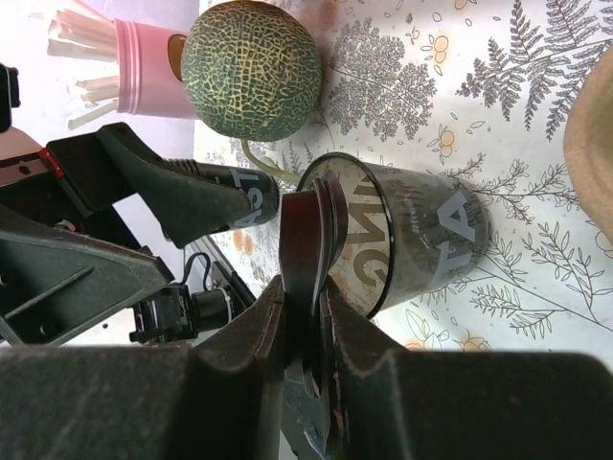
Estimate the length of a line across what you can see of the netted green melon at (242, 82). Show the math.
Physical size ≈ 11.6 cm
Edge pixels: (181, 66), (317, 103)
Size in the image = √((317 − 181)² + (103 − 66)²) = 141 px
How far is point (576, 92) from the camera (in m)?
0.176
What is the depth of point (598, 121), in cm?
11.4
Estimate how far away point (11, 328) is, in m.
0.172
